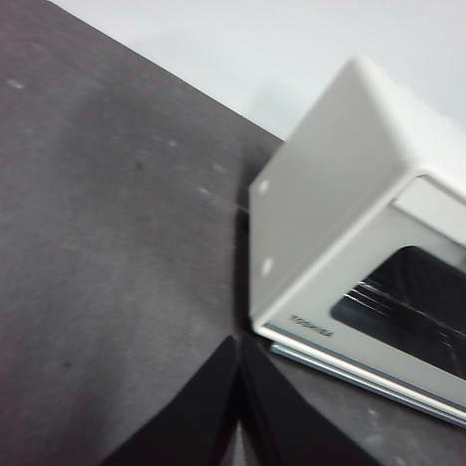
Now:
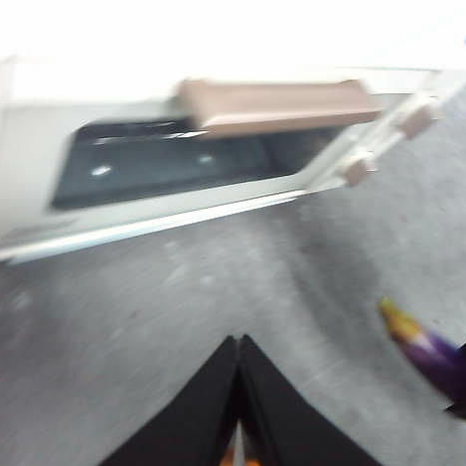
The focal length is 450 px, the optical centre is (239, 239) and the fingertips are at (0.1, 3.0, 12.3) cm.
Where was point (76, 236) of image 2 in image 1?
[319, 353]
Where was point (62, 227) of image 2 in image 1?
[321, 335]
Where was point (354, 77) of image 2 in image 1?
out of view
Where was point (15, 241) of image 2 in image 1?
[285, 330]
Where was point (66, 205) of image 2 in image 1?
[338, 315]
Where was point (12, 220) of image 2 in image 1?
[304, 307]
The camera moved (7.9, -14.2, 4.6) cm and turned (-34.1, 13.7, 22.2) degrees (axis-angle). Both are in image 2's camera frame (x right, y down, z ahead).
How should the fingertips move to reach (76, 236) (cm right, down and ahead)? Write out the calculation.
Match in image 1: (319, 353)
Lens distortion: small
Without the rotation = (319, 353) rotated by (34.1, -13.7, -22.2) degrees = (195, 63)
Shift in y = 63 - 236 = -173 px
Pixels from centre = 63 - 239 = -176 px
Depth = (focal length · move down - pixels from centre · move ahead) / shift = (450 · (-14.2) - (-176) · 4.6) / (-173) = (-6390 - (-809.6)) / (-173) = -5580.4 / (-173) = 32.3 cm
Right of the camera = (x - centre x) · depth / focal length = (76 - 239) · 32.3 / 450 = -11.7 cm
Down from the camera = (y - centre y) · depth / focal length = (236 - 239) · 32.3 / 450 = -0.2 cm
From the fingertips = (right, down, depth) - fingertips = (-11.7, -0.2, 32.3) - (0.1, 3.0, 12.3) = (-11.8, -3.2, 20.0) cm
Would closing now pinch that exact spot? no
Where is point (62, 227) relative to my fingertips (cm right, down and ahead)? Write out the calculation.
Match in image 1: (321, 335)
Lens distortion: small
Without the rotation = (321, 335) rotated by (34.1, -13.7, -22.2) degrees = (190, 44)
Shift in y = 44 - 227 = -183 px
Pixels from centre = 44 - 239 = -195 px
Depth = (focal length · move down - pixels from centre · move ahead) / shift = (450 · (-14.2) - (-195) · 4.6) / (-183) = (-6390 - (-897)) / (-183) = -5493 / (-183) = 30.0 cm
Right of the camera = (x - centre x) · depth / focal length = (62 - 239) · 30.0 / 450 = -11.8 cm
Down from the camera = (y - centre y) · depth / focal length = (227 - 239) · 30.0 / 450 = -0.8 cm
From the fingertips = (right, down, depth) - fingertips = (-11.8, -0.8, 30.0) - (0.1, 3.0, 12.3) = (-11.9, -3.8, 17.7) cm
Would closing now pinch that exact spot? no
